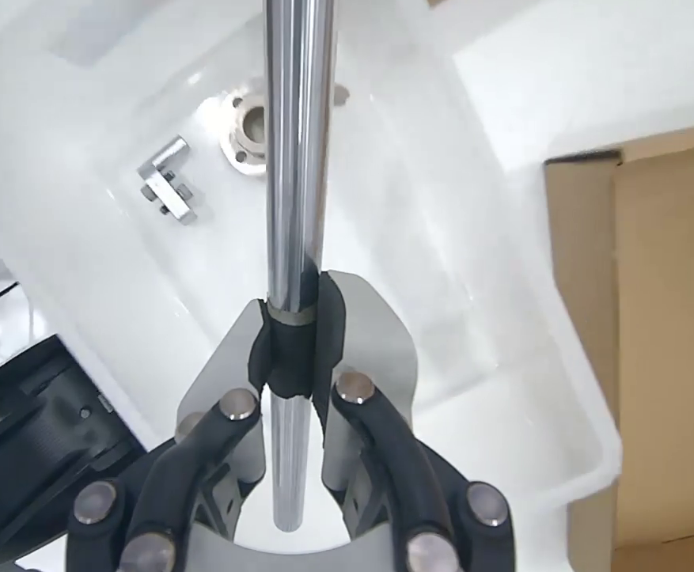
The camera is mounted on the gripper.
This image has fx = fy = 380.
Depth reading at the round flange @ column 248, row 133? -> roughly 0.220 m
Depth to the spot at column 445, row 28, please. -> roughly 0.217 m
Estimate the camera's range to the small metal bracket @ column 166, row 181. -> roughly 0.225 m
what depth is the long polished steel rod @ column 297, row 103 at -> roughly 0.093 m
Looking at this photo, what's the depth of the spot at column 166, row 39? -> roughly 0.212 m
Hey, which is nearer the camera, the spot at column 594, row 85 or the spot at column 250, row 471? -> the spot at column 250, row 471
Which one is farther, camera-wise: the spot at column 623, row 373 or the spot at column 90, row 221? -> the spot at column 623, row 373
